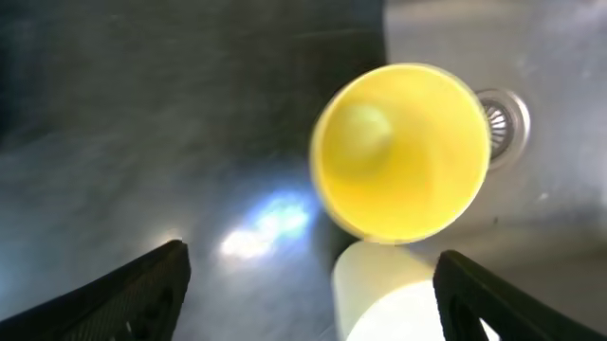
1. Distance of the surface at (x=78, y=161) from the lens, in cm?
18.5 centimetres
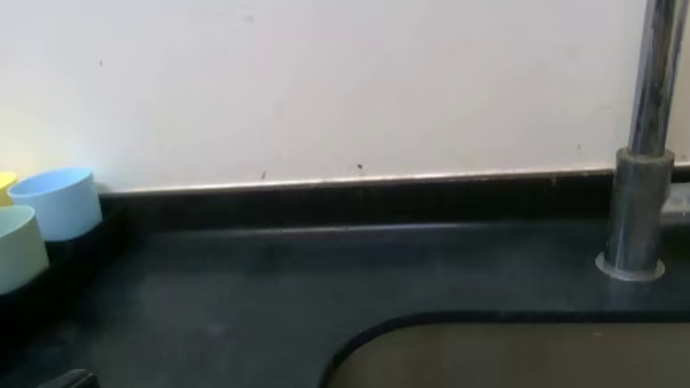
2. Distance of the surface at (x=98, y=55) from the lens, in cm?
50.0 centimetres
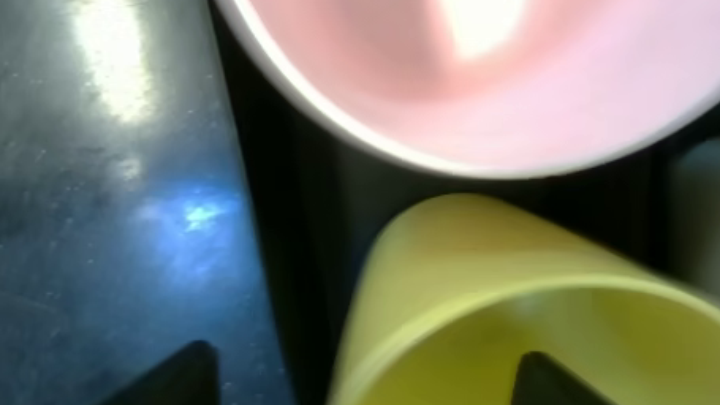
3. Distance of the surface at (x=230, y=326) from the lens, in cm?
16.7 centimetres
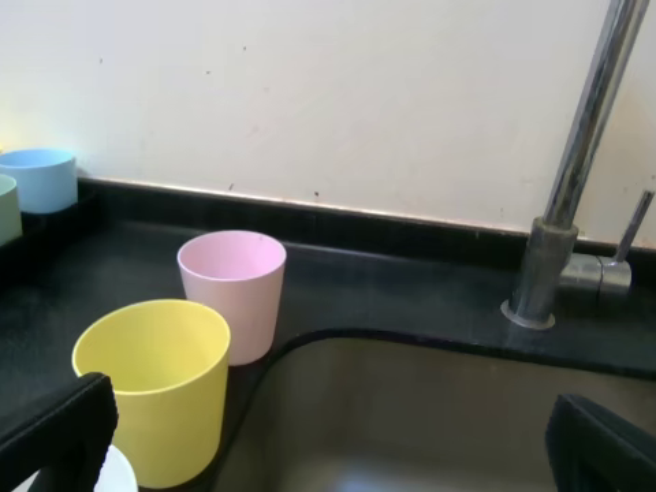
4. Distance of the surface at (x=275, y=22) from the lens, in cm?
42.9 centimetres
